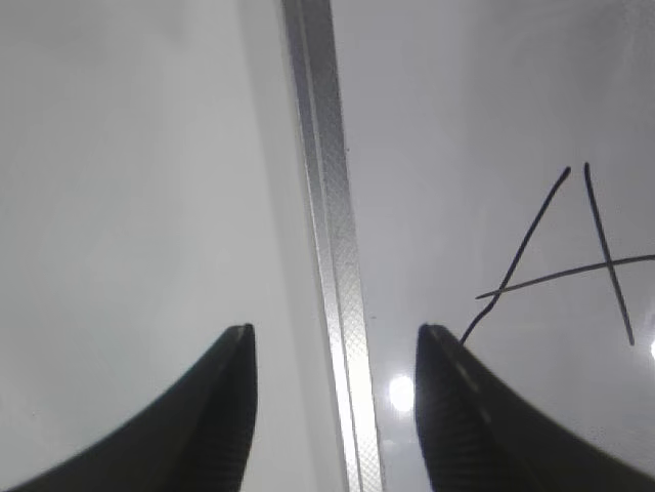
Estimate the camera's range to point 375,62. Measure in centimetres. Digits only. 20.1
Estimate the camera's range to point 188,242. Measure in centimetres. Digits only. 23.3
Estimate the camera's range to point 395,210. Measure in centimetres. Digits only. 22.3
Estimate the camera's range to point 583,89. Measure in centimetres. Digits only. 20.7
